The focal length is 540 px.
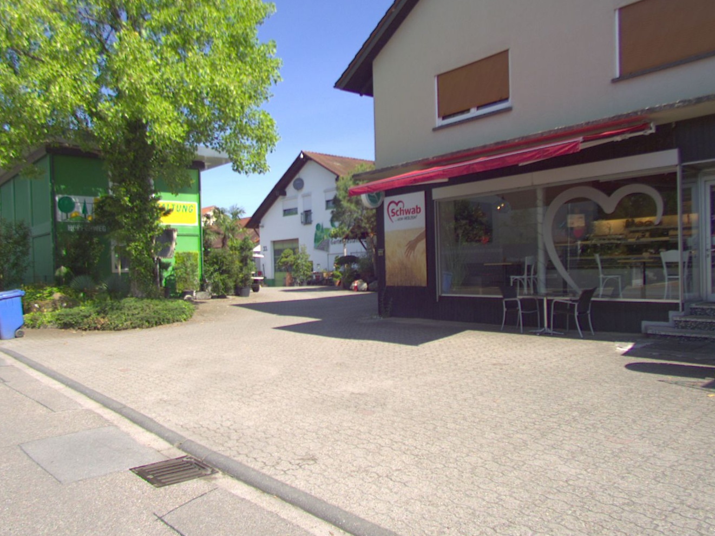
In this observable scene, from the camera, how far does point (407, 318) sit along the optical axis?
40.6ft

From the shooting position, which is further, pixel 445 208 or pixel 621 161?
pixel 445 208

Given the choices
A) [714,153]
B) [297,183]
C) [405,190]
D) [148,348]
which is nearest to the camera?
[148,348]

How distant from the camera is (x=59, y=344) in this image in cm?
972

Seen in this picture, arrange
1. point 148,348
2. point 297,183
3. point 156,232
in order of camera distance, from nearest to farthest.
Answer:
point 148,348 → point 156,232 → point 297,183

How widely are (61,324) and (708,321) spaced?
13.4 meters

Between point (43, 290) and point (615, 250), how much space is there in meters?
14.7

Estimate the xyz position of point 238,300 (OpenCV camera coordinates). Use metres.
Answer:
(-4.36, 1.15, 19.48)

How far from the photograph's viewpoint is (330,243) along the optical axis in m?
39.6

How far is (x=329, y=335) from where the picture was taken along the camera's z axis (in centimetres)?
1043

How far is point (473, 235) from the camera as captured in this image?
1411 centimetres

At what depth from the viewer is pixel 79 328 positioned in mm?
12376

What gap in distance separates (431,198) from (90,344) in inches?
321

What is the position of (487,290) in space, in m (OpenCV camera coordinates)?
(2.82, 0.47, 12.11)

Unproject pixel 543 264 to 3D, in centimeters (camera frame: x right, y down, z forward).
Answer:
(372, -7, 1134)

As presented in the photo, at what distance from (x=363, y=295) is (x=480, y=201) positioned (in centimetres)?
832

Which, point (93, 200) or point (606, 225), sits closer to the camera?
point (606, 225)

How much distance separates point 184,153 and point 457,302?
8344 mm

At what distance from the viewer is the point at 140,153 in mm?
13988

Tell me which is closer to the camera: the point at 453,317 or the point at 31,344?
the point at 31,344

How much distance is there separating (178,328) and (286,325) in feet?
8.10

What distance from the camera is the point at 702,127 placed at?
924cm

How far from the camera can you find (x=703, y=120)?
924 centimetres
